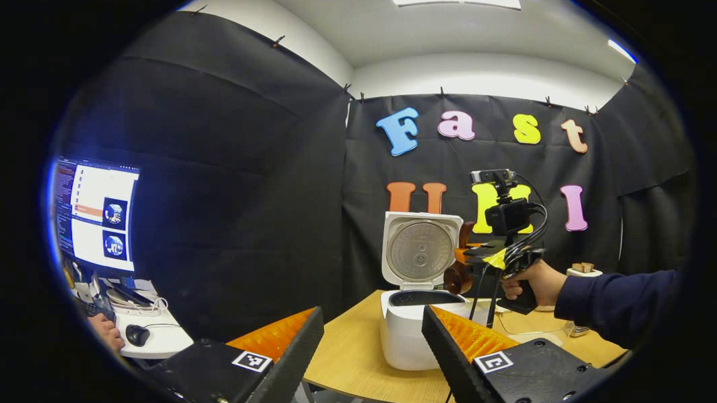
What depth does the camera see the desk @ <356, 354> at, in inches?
That's 15.2 inches.
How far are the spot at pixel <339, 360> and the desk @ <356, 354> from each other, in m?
Just about 0.051 metres.
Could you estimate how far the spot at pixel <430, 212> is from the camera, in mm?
About 1069 millimetres from the camera.
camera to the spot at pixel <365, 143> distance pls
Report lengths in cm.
The depth is 126.9 centimetres.
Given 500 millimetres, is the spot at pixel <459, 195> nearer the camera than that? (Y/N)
N
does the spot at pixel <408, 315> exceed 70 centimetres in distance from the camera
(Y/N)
N
